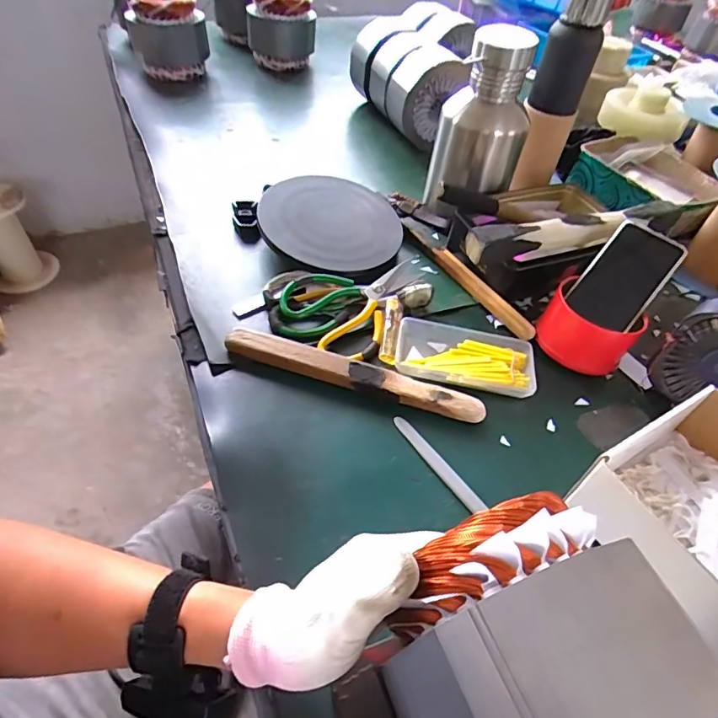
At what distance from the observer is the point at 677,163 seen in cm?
85.0

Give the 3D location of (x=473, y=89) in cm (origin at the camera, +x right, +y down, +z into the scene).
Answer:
(15.6, -36.9, 67.4)

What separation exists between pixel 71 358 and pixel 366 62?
1.21m

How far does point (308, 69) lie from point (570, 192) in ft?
2.48

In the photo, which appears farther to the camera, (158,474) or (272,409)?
(158,474)

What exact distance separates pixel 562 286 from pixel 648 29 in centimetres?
161.8

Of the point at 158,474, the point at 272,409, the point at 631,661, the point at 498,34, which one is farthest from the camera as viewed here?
the point at 158,474

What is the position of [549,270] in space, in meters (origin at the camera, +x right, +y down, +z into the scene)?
(0.248, -0.116, 0.639)

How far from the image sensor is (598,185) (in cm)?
83.1

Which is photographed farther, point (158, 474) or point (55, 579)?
point (158, 474)

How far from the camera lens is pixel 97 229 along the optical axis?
6.342ft

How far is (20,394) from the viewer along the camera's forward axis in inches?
55.45

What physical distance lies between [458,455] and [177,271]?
417 mm

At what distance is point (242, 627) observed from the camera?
28.8 cm

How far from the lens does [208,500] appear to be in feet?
1.99

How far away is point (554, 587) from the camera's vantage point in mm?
208

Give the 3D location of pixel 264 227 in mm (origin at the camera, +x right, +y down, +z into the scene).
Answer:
(-127, -176, 657)

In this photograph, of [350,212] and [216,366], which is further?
[350,212]

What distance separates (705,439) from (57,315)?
70.21 inches

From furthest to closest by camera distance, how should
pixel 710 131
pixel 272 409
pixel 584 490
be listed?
pixel 710 131, pixel 272 409, pixel 584 490

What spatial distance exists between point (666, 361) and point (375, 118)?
0.77 metres

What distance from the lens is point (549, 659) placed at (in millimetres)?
196

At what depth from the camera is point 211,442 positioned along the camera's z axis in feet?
1.53
